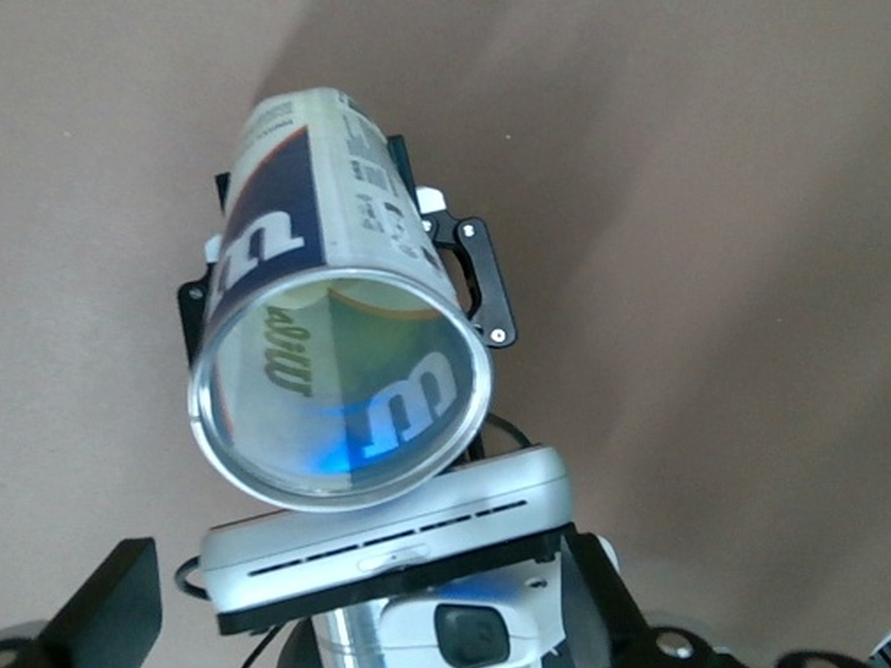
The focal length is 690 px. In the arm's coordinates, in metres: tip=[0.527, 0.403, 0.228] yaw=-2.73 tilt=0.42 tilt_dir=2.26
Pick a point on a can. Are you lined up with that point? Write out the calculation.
Can: pixel (341, 371)
Where the gripper would land: (347, 403)
Offset right in the picture ≈ -0.001 m
Offset up in the picture ≈ 0.002 m
Picture right, in the arm's axes = (cos(yaw), sin(yaw)) = (cos(-2.73), sin(-2.73)) = (-0.916, -0.400)
Picture up, in the arm's axes = (-sin(yaw), cos(yaw)) = (0.400, -0.916)
Move = offset right × picture right + offset up × picture up = -0.001 × (-0.916, -0.400) + 0.002 × (0.400, -0.916) = (0.002, -0.001) m
Target = tip + move = (0.527, 0.403) + (0.002, -0.001) = (0.529, 0.402) m
Length of the move = √(0.002² + (-0.001)²) = 0.002 m
Lined up (within 0.02 m)? 0.002 < 0.02, so yes
